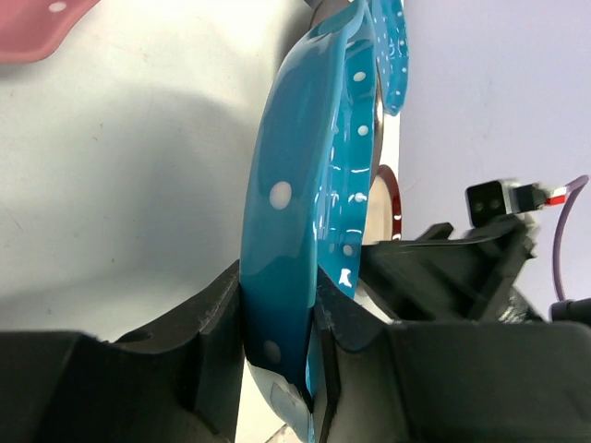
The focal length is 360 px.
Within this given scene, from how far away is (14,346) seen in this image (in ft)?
0.11

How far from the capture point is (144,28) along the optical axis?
8.15 inches

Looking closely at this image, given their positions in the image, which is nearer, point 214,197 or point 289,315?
point 289,315

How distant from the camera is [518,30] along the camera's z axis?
63.5 cm

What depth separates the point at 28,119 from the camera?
0.16 meters

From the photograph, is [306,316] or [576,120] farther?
[576,120]

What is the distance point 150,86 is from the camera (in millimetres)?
213

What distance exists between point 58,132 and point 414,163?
2.212 feet

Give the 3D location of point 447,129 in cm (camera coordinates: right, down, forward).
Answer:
(30.3, -19.1, 70.0)

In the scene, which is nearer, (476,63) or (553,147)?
(553,147)

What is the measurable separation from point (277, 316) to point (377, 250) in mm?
142

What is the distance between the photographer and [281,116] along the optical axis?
115mm

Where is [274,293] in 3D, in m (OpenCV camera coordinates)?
(-0.005, 0.020, 0.109)

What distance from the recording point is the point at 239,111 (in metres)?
0.28

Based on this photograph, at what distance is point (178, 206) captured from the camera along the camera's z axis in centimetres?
23.6

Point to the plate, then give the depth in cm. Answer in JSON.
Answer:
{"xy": [305, 185], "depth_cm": 10.5}

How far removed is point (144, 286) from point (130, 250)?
2.4 centimetres

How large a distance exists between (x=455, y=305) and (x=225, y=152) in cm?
19.6
